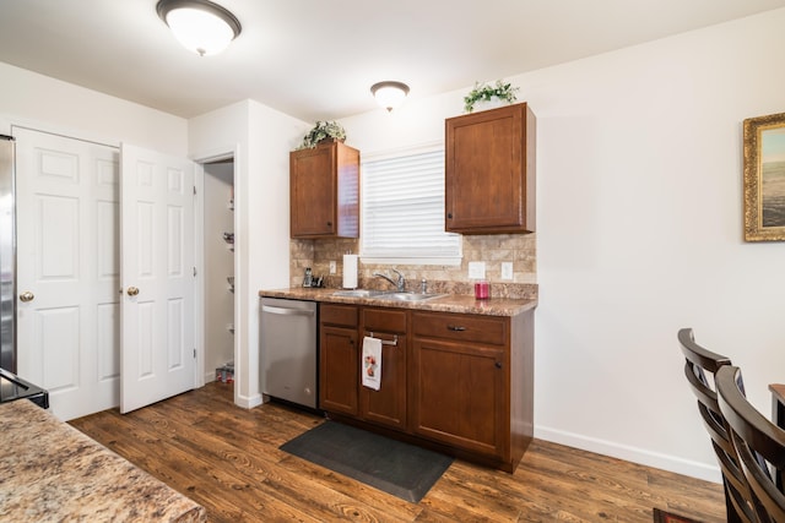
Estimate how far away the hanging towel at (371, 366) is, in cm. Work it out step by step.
Edges: (372, 336), (370, 388)
Actual size: about 35.6 cm
Apparent size = sqrt((372 - 370)^2 + (388 - 336)^2) = 52 px
Focal length: about 380 px
Distance from the camera = focal length * actual size / apparent size = 380 * 35.6 / 52 = 260.2 cm
